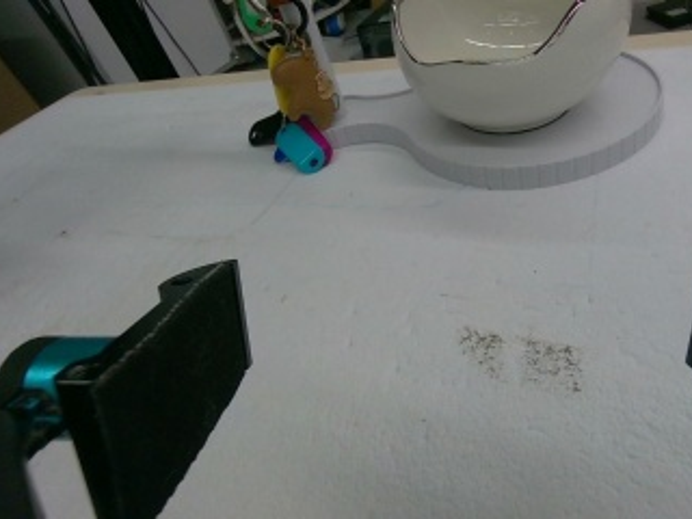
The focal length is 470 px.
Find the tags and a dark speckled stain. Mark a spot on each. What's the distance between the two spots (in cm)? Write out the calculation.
Tags: pixel (299, 135), depth ≈ 33.6 cm
Dark speckled stain: pixel (520, 357), depth ≈ 18.9 cm
Gap in the image plane ≈ 17.9 cm
Depth gap = 33.6 - 18.9 = 14.7 cm
Straight-line distance = √(gap in the image plane² + depth gap²) = √(17.9² + 14.7²) = 23.2 cm
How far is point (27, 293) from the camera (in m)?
0.300
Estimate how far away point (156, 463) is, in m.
0.065
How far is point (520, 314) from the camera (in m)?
0.205
